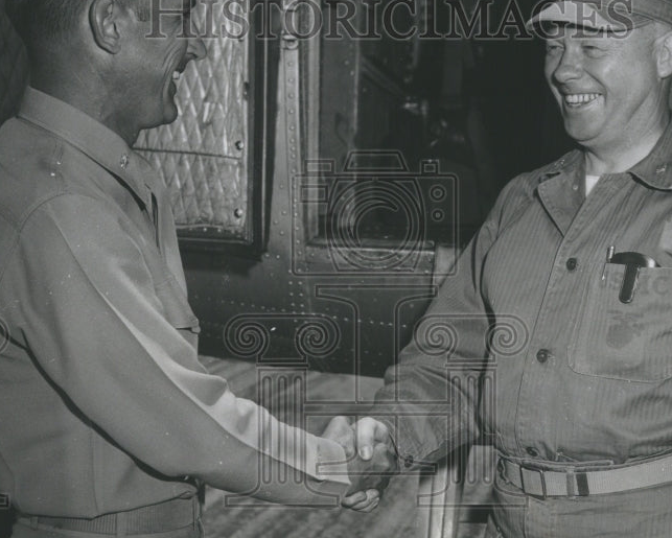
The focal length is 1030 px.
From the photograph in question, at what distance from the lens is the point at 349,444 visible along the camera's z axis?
2.53 m

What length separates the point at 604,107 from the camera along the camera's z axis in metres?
2.35

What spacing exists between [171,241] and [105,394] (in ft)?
1.53

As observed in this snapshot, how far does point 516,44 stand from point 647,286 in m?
3.07

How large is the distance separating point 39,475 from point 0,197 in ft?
1.94

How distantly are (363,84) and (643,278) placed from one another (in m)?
1.91

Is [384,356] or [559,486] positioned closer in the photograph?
[559,486]

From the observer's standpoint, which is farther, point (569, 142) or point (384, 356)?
point (569, 142)

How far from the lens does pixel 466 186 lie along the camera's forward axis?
169 inches

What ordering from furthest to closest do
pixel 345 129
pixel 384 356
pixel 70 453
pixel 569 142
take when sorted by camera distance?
pixel 569 142
pixel 345 129
pixel 384 356
pixel 70 453

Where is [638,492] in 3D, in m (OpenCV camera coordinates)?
(0.65, 0.48, 2.20)

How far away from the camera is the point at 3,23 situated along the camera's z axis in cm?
309

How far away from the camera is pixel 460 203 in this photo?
398 centimetres

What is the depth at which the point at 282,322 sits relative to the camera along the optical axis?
2.81 metres

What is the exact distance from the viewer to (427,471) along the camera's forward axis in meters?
2.70

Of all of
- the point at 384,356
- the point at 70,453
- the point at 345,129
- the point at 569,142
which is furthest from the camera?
the point at 569,142

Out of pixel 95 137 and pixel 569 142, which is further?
pixel 569 142

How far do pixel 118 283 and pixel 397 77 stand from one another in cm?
240

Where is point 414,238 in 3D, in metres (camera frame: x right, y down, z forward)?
(0.21, -0.08, 2.80)

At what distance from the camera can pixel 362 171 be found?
3.51m

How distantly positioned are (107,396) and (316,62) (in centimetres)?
147

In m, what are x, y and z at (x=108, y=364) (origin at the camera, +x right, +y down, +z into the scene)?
(-0.47, 0.20, 2.17)

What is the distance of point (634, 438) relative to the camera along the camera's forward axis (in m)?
2.18
